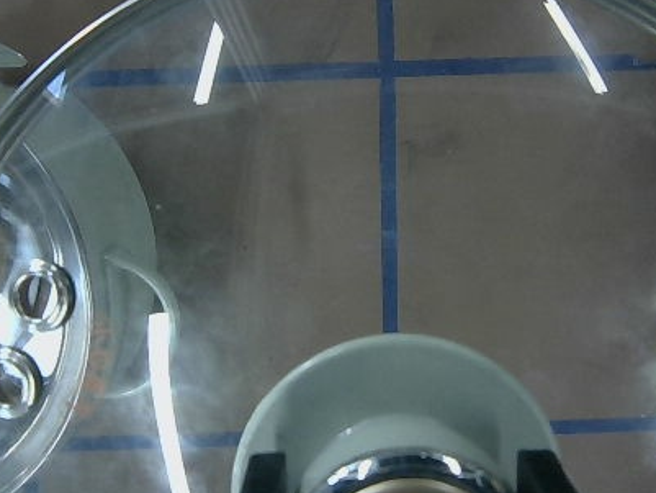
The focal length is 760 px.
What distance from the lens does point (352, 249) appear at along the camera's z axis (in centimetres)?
47.1

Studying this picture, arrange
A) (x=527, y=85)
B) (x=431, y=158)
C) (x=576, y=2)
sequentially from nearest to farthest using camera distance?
(x=576, y=2) → (x=527, y=85) → (x=431, y=158)

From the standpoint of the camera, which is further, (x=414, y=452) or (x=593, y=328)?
(x=593, y=328)

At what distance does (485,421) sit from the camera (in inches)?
5.88

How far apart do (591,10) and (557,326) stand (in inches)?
13.37

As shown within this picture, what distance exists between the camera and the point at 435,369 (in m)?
0.15

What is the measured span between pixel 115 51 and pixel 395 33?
0.29 m

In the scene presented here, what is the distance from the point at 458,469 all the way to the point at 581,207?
35.3 centimetres

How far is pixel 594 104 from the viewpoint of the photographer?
41.6 centimetres

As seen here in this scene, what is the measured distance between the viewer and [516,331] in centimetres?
48.5

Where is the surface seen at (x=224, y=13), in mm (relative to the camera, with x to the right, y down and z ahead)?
(-25, -57, 184)

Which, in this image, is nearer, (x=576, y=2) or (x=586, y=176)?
(x=576, y=2)

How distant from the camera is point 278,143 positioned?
40.7 centimetres

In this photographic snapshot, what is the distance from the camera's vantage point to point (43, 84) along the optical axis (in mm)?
170

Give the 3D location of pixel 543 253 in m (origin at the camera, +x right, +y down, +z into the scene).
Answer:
(0.136, 0.004, 0.472)

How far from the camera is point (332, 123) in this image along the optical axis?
0.45m

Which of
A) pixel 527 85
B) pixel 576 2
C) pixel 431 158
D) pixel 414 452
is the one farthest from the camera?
pixel 431 158

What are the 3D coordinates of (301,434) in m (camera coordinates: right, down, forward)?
(-0.005, 0.037, 0.149)

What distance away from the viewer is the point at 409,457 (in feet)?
0.44

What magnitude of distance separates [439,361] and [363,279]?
1.063 ft

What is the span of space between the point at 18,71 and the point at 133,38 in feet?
0.78

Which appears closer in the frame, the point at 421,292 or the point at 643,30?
the point at 643,30

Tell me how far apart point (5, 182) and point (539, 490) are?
13.7 cm
